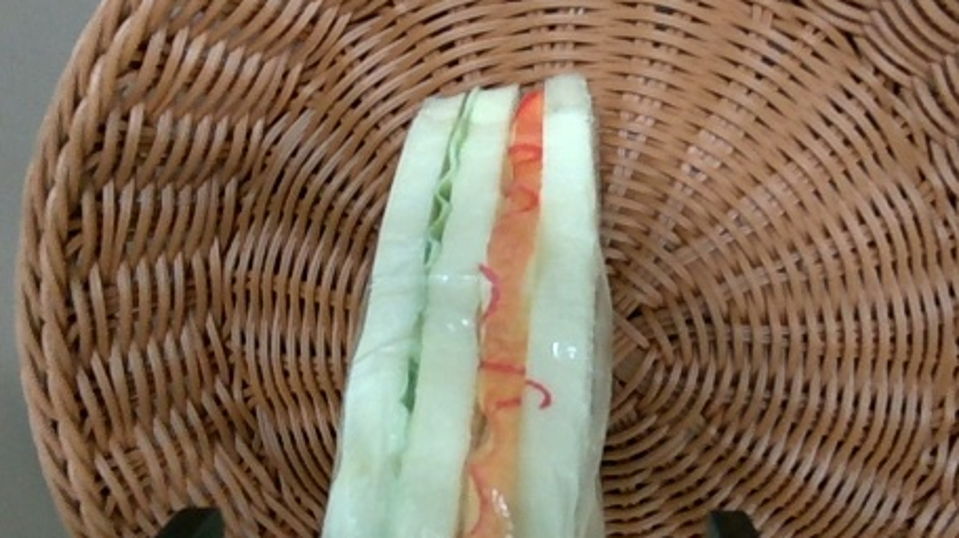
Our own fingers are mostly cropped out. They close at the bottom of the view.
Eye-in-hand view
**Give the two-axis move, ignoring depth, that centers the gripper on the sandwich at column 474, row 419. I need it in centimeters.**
right 0.1 cm / up 2.1 cm

